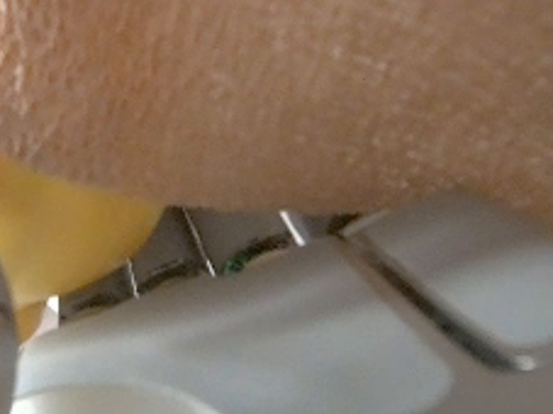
Let me check the distance from pixel 322,8 to pixel 454,222.
Options: 2.8 cm | 1.4 cm | 0.7 cm
2.8 cm
How far does the camera sit from pixel 71,13?
Options: 6.5 cm | 3.8 cm | 1.3 cm | 2.2 cm
6.5 cm
For this image, determine the depth of pixel 237,88.
Options: 7.3 cm | 33.4 cm | 3.4 cm | 15.6 cm
7.3 cm
I want to know how far pixel 454,222 is from the camera.
Options: 16.5 cm | 7.5 cm
7.5 cm
Guess how far pixel 108,115 is from the lens.
Options: 7.3 cm | 22.7 cm | 12.9 cm
7.3 cm
Estimate depth: pixel 130,20.
Options: 4.3 cm | 6.7 cm
6.7 cm
Can you estimate how far pixel 79,25 is from pixel 71,13?
0.2 cm
Report the depth value at pixel 79,25.
Options: 12.2 cm | 6.6 cm
6.6 cm
